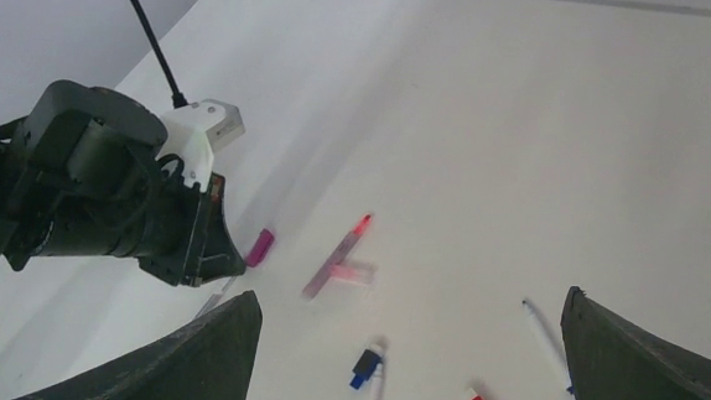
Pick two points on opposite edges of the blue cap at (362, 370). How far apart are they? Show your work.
Actual span ≈ 3.4 cm
Opposite edges: (352, 385), (376, 352)
Span in pixels = sqrt((376 - 352)^2 + (385 - 352)^2) = 41 px
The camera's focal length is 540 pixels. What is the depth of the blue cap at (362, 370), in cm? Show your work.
Depth = focal length * actual span / span in pixels = 540 * 3.4 / 41 = 44.8 cm
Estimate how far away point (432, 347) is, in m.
0.45
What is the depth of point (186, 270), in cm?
43.6
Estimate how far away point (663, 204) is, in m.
0.47
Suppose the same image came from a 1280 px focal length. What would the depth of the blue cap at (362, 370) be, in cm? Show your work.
Depth = focal length * actual span / span in pixels = 1280 * 3.4 / 41 = 106.1 cm
